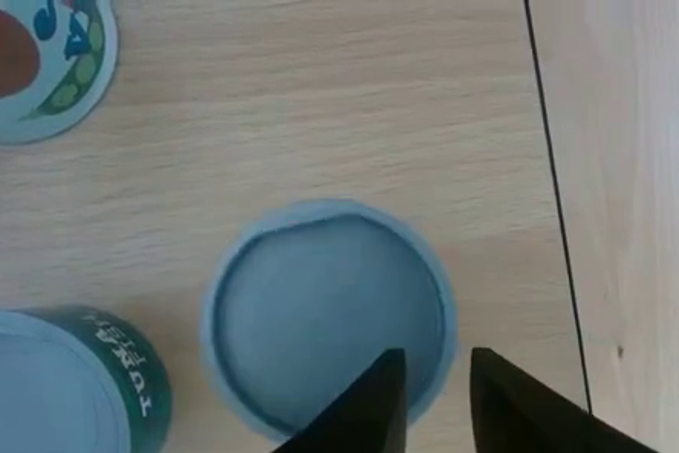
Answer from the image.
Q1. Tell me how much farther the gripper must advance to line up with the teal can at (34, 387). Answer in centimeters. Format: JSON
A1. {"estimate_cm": 1.0}

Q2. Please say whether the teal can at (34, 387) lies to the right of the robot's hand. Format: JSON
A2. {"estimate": false}

